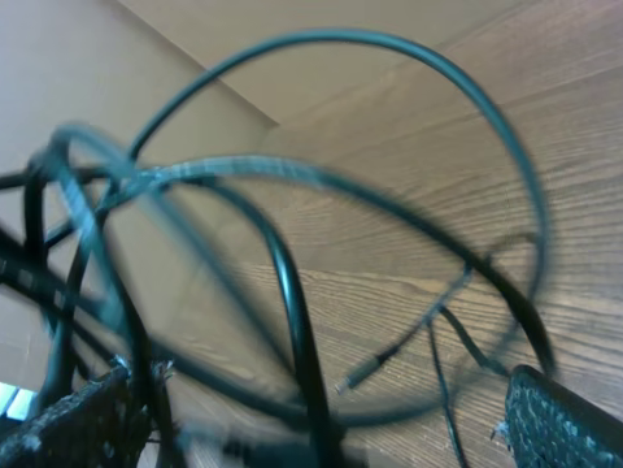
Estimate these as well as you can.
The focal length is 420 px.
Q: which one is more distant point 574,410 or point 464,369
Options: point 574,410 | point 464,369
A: point 464,369
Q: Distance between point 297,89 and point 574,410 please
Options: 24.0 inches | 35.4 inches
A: 35.4 inches
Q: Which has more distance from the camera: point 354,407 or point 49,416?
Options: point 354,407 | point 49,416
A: point 354,407
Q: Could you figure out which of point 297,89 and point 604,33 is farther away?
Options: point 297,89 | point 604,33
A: point 297,89
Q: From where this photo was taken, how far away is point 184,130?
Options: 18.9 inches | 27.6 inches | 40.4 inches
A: 40.4 inches
